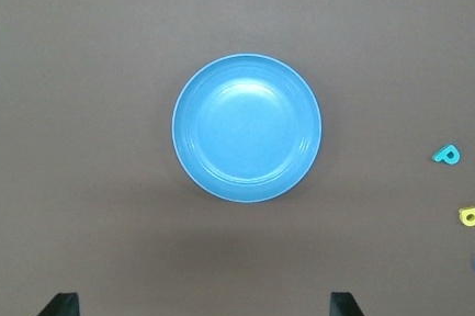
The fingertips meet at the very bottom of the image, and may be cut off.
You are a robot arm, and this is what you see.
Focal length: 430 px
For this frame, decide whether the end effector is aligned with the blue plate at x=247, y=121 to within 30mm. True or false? false
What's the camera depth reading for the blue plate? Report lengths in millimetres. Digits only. 579
